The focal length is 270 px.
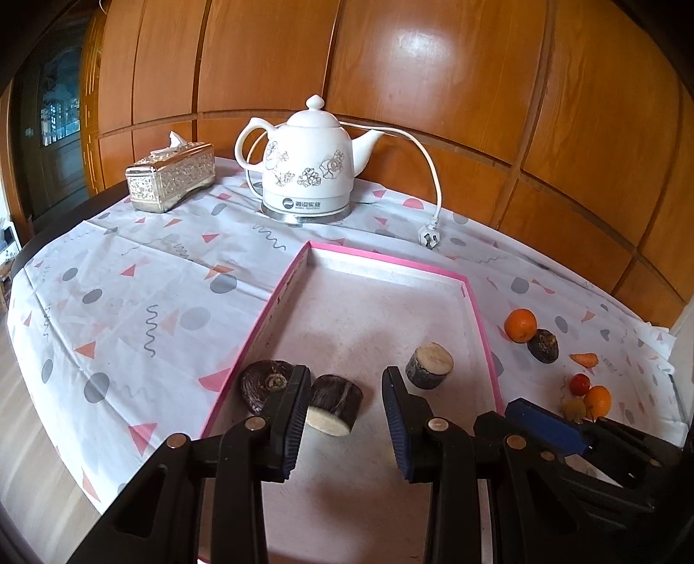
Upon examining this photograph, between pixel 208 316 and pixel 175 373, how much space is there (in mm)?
68

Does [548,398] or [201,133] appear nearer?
[548,398]

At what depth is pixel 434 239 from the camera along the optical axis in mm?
386

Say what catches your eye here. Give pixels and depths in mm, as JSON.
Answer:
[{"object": "dark cut chunk", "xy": [334, 404], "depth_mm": 147}, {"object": "pink tray", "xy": [433, 311], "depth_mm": 270}]

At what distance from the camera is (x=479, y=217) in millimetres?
451

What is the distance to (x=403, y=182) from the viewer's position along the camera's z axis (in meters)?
0.466

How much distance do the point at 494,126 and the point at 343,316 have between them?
1.396 ft

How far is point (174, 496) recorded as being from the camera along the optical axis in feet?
0.142

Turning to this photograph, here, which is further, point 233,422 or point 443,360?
point 443,360

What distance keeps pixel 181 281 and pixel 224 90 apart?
1.701 ft

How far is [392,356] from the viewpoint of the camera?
0.219 meters

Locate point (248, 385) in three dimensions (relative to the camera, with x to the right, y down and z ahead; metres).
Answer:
(-0.060, 0.052, 0.155)

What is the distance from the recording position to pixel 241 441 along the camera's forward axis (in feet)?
0.222

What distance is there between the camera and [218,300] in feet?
0.796

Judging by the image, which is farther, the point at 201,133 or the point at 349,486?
the point at 201,133

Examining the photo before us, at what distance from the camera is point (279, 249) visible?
1.031 feet

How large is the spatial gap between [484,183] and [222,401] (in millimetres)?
513

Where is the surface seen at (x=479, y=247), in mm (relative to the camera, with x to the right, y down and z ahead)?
(239, -97, 421)
